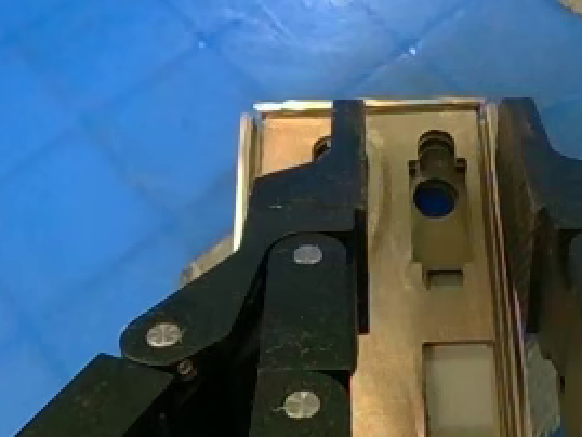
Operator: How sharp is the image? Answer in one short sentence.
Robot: The image is somewhat soft and grainy.
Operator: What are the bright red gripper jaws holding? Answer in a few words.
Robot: The jaws are black, not red; they're around a gold-coloured piece with cutouts.
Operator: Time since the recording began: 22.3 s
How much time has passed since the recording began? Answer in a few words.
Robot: 22.3 s
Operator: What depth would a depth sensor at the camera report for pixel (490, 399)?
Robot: approximately 15.0 centimeters
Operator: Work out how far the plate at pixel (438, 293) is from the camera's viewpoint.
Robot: approximately 15.8 centimeters
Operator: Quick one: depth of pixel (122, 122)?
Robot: approximately 20.5 centimeters
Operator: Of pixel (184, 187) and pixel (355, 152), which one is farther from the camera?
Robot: pixel (184, 187)
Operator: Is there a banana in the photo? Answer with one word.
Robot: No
